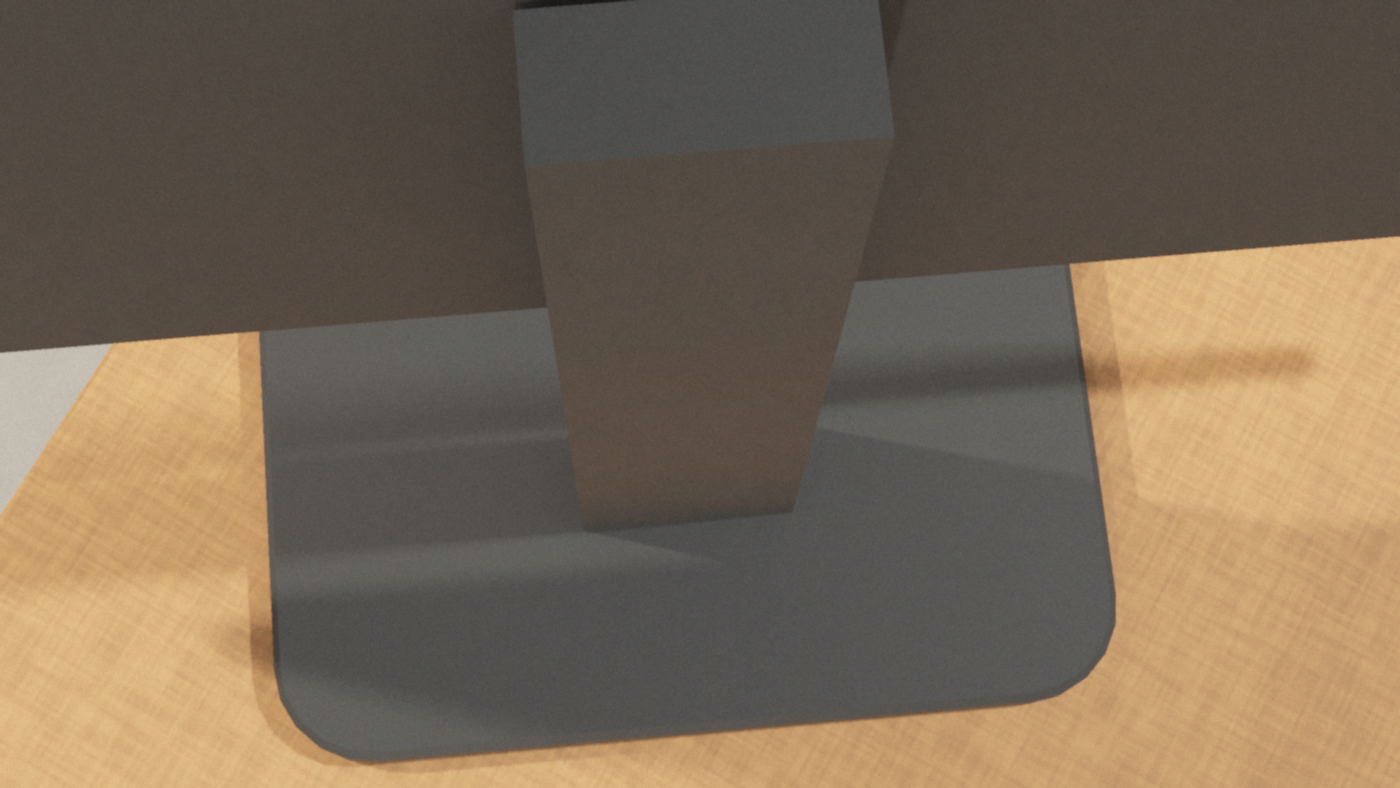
Between the monitor located at [667, 319] and point [412, 661], which is at greater depth?
Point [412, 661].

which one closer to camera, point [1392, 367] or point [599, 192]?
Point [599, 192].

Can you tell how far point [191, 634] is from the camera?
~59.8cm.

Give me the range from the camera to point [653, 34].
~34.2cm.

What depth does the camera see point [509, 397] at?
~60.6cm.

Less than 38cm between the lens and point [1005, 553]? Reply YES or NO.
NO.

I want to know how far the monitor located at [667, 319] is from point [1392, 367].
~28.3cm.

